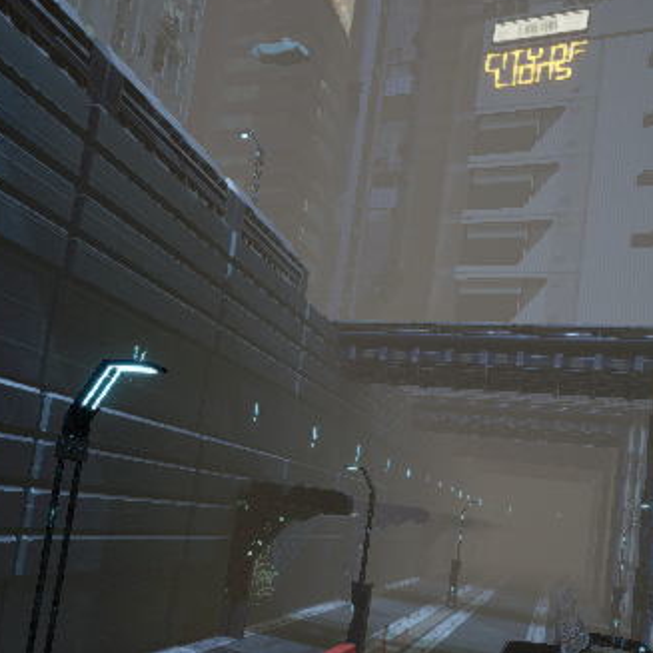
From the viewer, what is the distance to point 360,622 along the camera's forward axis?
52.5 ft

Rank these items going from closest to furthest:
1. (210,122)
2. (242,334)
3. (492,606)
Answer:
(242,334)
(492,606)
(210,122)

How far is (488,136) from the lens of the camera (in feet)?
243

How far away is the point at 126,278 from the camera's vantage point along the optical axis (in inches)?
570

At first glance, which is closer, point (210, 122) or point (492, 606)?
point (492, 606)

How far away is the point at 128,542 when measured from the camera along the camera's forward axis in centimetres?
1428

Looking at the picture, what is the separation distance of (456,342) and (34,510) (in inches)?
705

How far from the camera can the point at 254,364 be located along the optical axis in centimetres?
2034

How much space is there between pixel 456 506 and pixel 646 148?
38774 mm

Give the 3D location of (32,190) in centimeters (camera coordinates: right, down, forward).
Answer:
(-538, -236, 1204)

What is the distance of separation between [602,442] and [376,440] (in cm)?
1360

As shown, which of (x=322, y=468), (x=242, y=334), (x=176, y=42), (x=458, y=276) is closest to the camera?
(x=242, y=334)

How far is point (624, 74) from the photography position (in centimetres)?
7038

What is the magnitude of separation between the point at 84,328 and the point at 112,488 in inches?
142

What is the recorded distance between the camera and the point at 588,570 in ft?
199

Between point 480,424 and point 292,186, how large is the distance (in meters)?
31.2

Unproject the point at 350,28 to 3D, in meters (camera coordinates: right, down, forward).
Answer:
(2.15, -29.24, 72.44)

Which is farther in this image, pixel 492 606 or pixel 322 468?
pixel 492 606

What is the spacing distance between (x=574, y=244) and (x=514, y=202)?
7888 mm

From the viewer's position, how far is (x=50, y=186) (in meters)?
12.5

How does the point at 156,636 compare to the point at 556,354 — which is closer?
the point at 156,636

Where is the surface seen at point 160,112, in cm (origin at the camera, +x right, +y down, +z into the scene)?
(-412, -504, 1675)

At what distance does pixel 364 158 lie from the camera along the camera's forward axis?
69689 mm
